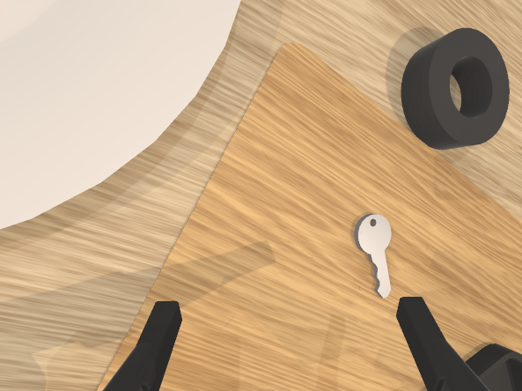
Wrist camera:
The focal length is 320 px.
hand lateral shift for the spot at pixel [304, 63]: Right: 0.9 cm.
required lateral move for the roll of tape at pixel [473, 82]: Right.
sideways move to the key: Right: 4.7 cm.
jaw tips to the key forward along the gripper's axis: 5.5 cm.
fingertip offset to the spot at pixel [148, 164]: Left: 5.6 cm / up: 3.9 cm / forward: 4.0 cm.
